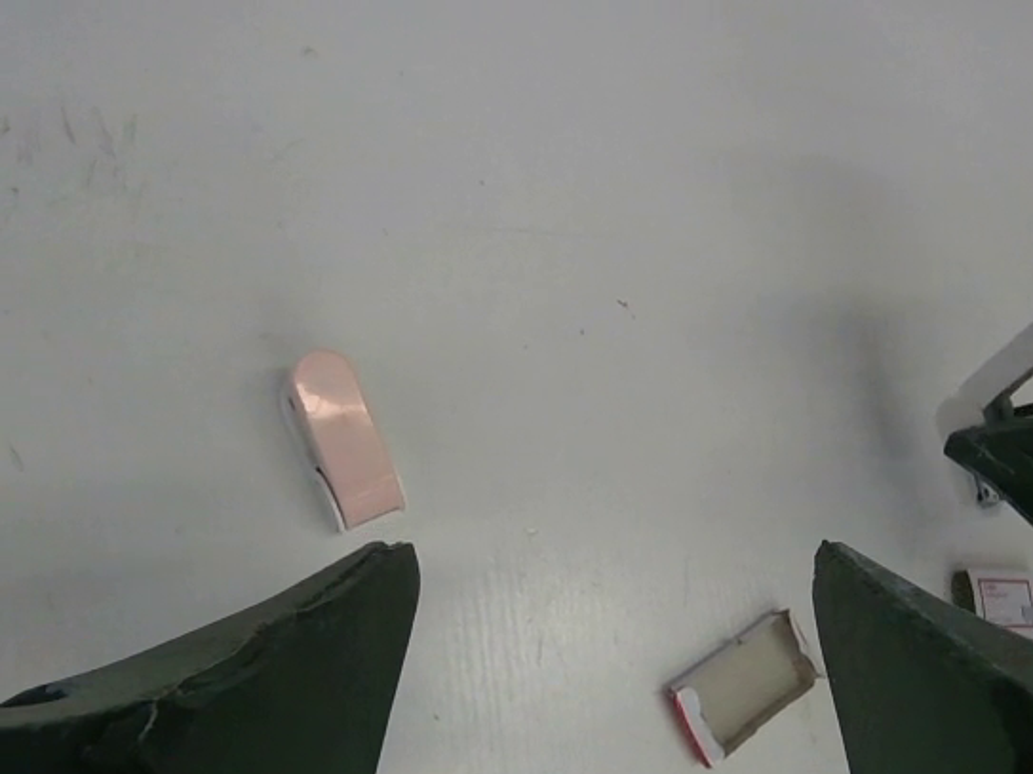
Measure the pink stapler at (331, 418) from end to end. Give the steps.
Physical size ~ 6.2 cm
Endpoints: (305, 357), (373, 518)
Size in pixels = sqrt((373 - 305)**2 + (518 - 357)**2) = 175 px
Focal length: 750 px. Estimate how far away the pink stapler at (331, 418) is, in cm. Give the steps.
Distance from the camera = focal length * physical size / size in pixels = 750 * 6.2 / 175 = 26.6 cm
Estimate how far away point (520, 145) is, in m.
0.356
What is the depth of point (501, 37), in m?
0.363
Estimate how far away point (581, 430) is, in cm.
34.1
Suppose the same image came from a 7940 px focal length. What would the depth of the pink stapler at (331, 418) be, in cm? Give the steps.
Distance from the camera = focal length * physical size / size in pixels = 7940 * 6.2 / 175 = 281.3 cm
